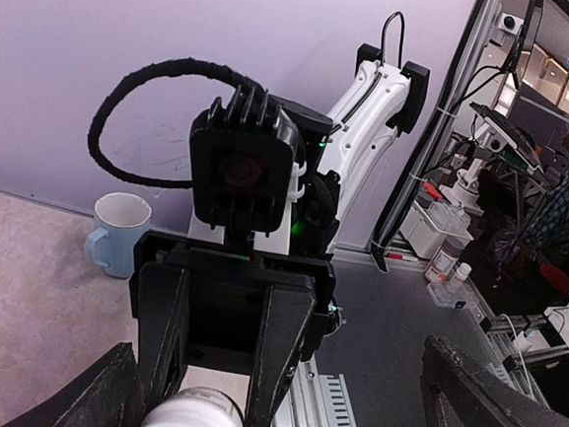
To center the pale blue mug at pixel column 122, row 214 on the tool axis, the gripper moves 8.8 inches to the left and 6.0 inches down.
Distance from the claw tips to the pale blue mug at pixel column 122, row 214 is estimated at 17.4 inches.
